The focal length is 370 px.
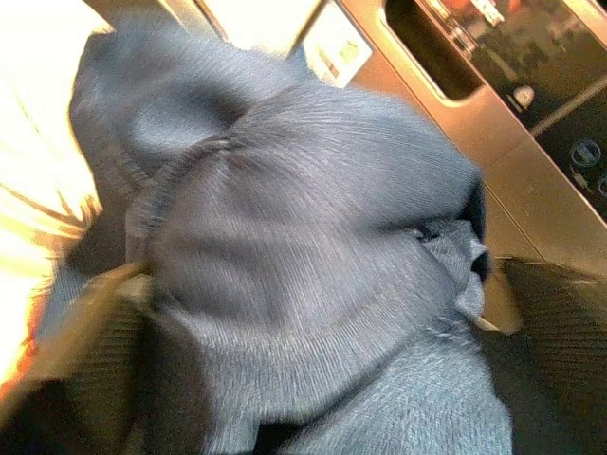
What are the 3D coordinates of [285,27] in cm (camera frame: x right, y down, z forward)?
(-1.3, -17.6, 31.9)

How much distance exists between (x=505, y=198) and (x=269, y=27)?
0.236m

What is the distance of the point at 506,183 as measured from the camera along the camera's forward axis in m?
0.249

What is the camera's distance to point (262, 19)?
1.031 feet

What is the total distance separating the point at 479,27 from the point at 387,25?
0.217 ft

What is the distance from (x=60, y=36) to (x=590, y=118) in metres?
0.356

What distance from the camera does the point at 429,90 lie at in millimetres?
265

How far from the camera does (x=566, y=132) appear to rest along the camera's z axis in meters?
0.221

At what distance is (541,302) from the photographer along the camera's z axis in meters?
0.090

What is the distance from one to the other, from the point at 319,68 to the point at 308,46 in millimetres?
22

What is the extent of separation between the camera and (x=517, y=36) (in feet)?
0.733

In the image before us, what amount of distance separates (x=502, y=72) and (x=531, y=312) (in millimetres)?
198

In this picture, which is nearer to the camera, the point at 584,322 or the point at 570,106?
the point at 584,322

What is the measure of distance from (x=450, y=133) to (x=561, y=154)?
0.069 meters

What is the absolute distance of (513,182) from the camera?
0.809 feet

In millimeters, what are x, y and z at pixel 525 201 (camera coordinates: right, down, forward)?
(149, -20, 245)

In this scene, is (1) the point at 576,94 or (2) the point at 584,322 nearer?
(2) the point at 584,322

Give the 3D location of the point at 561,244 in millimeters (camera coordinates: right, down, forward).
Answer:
(169, 8, 238)

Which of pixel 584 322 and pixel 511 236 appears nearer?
pixel 584 322

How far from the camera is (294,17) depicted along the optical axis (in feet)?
1.024

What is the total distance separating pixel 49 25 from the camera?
0.266 metres
